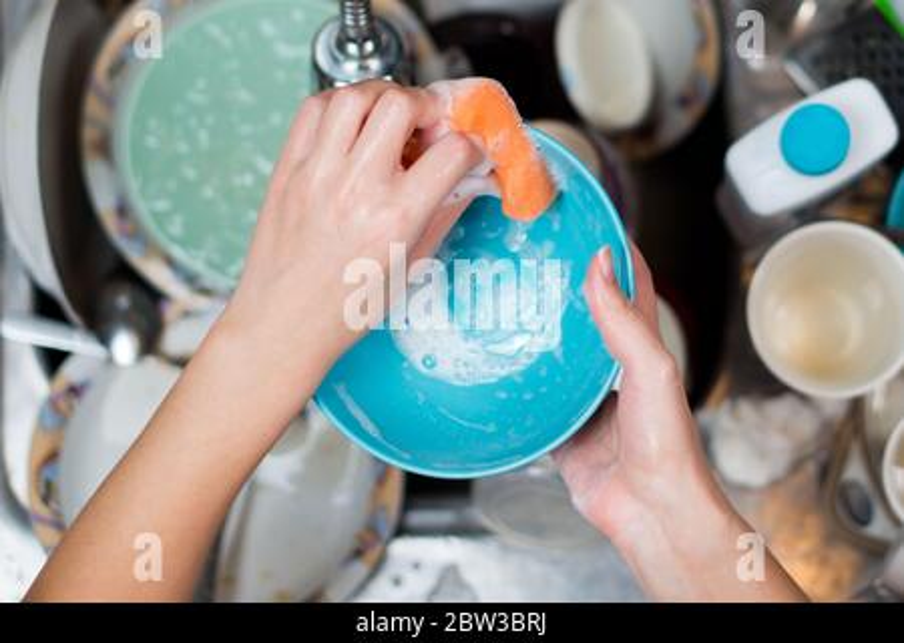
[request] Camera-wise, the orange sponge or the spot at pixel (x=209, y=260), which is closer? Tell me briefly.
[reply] The orange sponge, it seems.
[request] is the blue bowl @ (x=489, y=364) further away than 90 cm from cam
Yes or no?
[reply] no
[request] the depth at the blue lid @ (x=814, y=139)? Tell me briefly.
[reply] Estimated at 73.1 cm.
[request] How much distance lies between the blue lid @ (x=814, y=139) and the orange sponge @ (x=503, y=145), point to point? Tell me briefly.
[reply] Approximately 17.4 cm.
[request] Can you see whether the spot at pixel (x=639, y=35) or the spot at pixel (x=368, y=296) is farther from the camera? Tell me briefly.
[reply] The spot at pixel (x=639, y=35) is further.
